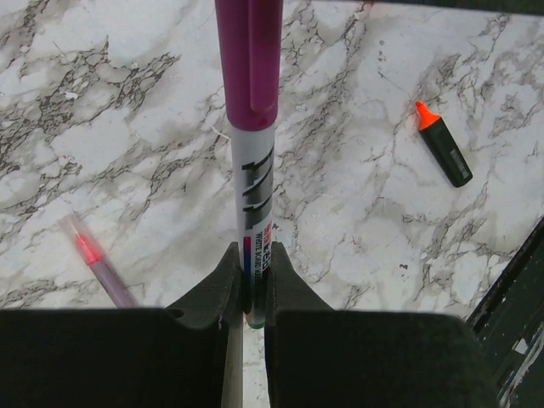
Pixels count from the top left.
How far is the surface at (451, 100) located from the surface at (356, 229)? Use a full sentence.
The 3D distance between the surface at (451, 100) and the surface at (356, 229) comes to 18.6 centimeters.
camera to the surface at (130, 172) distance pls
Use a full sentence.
The photo places the surface at (130, 172) at a depth of 26.6 centimeters.
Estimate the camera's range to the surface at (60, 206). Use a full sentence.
Seen from the camera, the surface at (60, 206) lies at a depth of 25.0 centimeters.
